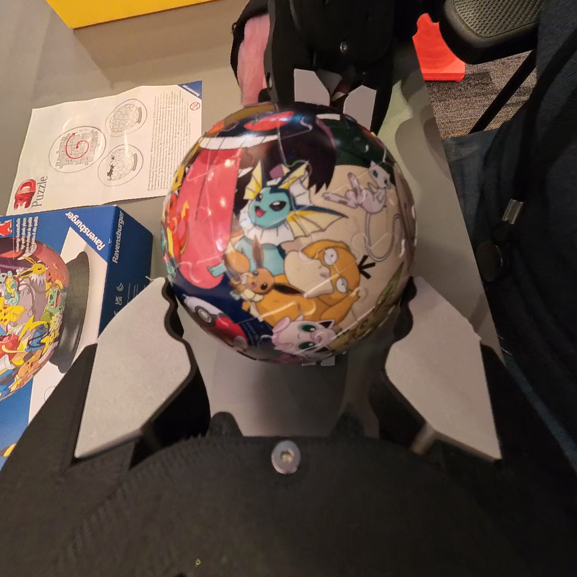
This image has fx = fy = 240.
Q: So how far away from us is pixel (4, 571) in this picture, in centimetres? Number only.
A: 3.9
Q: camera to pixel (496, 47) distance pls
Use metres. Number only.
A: 0.177
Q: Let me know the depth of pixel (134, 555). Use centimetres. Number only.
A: 3.8
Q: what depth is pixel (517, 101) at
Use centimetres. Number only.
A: 106.8
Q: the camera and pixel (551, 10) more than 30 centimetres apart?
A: No
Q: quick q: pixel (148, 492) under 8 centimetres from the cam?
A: Yes
